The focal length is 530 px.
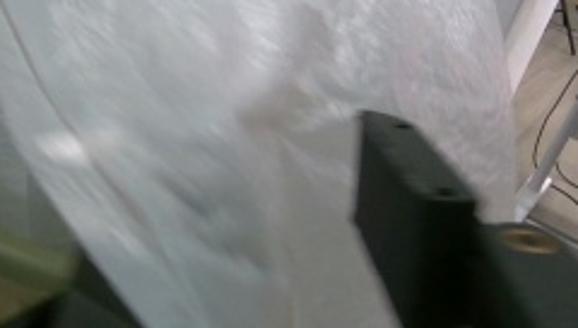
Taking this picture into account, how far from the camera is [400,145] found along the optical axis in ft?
0.286

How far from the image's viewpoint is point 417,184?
3.00 inches

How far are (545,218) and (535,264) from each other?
1.935 m

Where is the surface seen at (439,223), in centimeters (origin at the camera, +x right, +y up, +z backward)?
(2.0, -0.8, -7.4)

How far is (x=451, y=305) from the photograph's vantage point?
0.258ft

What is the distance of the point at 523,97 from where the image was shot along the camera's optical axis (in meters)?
2.653

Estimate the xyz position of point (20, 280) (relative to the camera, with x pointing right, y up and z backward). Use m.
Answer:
(-0.073, -0.032, -0.139)

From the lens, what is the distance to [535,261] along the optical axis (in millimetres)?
68

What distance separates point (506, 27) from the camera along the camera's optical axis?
5.519 ft

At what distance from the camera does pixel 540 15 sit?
197.5 centimetres

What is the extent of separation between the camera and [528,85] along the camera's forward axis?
2832mm

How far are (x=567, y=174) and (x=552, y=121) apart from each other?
0.445 meters

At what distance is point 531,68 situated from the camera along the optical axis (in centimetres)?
308.4

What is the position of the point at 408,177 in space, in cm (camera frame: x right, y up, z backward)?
(1.7, -0.2, -7.8)
